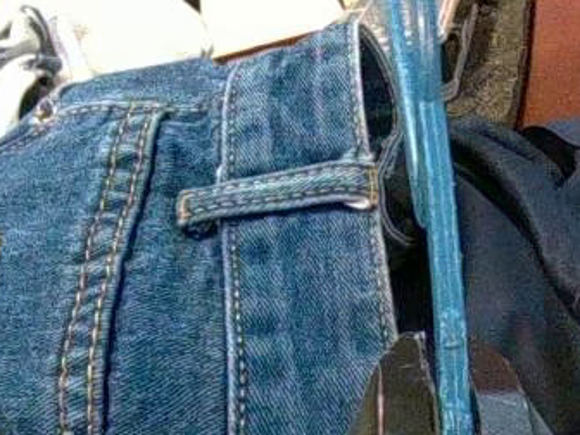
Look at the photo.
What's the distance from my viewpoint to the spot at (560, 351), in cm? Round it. around 21 cm
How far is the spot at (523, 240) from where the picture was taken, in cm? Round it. around 23 cm
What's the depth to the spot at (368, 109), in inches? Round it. around 7 in
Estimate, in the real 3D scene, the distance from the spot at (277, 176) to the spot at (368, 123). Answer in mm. around 27 mm
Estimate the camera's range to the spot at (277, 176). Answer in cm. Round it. around 16 cm
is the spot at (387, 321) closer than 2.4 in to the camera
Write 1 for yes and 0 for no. 0
